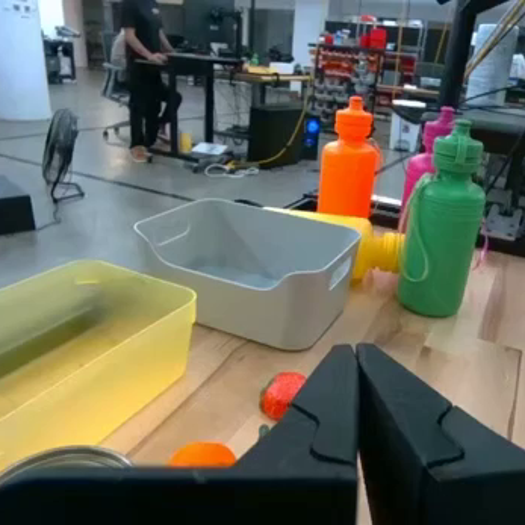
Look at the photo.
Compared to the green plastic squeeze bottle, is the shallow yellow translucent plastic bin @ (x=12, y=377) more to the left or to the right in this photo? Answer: left
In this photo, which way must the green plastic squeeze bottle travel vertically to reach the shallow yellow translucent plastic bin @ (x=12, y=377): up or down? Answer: down
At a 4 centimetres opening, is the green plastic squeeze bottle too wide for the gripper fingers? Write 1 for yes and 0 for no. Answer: 1
